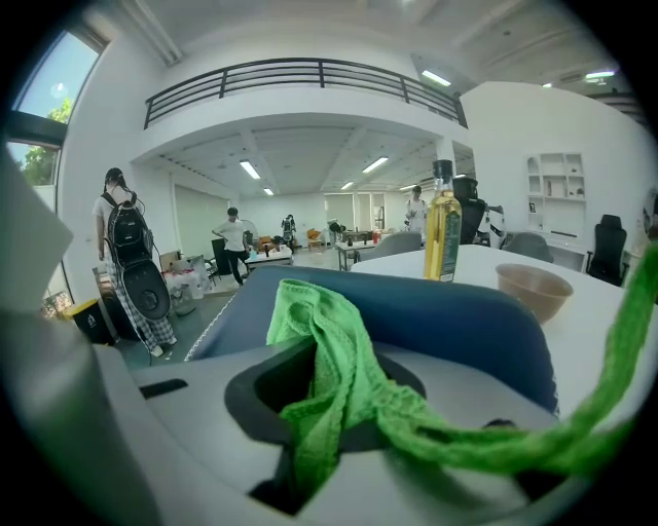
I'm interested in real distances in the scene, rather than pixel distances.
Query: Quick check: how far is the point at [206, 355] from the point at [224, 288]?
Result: about 11.5 feet
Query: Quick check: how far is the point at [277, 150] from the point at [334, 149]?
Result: about 4.2 feet
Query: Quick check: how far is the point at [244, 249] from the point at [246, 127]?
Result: about 7.0 feet
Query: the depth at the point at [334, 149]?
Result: about 10.2 feet
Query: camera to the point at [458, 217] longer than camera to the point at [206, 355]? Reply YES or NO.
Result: YES
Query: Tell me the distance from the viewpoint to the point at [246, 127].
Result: about 5.7 feet
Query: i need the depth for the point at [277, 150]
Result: about 9.3 feet
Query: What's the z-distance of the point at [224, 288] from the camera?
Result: about 9.7 feet
